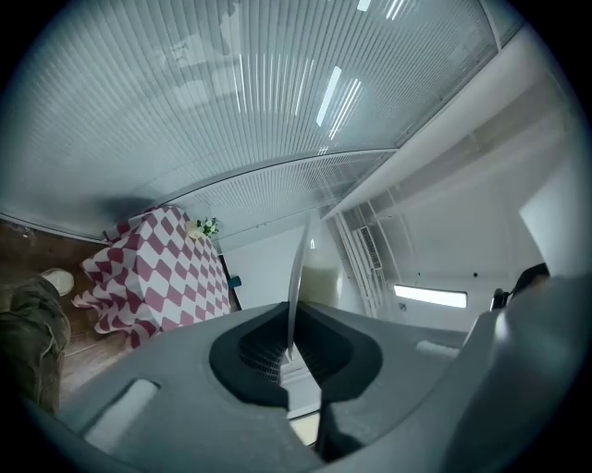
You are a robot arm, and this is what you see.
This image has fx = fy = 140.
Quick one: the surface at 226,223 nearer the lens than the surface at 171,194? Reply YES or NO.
NO
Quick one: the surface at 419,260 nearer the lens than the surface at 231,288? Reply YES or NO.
YES
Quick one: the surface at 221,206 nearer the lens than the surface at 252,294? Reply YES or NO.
YES
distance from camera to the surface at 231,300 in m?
2.65
